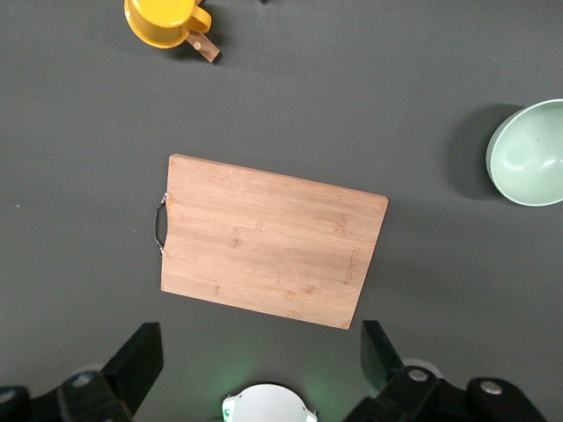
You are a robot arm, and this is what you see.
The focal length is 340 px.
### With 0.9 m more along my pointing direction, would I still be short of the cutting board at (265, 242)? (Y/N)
N.

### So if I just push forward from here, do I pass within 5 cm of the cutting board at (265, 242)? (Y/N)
Y.

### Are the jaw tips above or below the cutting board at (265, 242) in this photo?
Below.

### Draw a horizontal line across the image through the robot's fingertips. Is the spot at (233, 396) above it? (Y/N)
N.

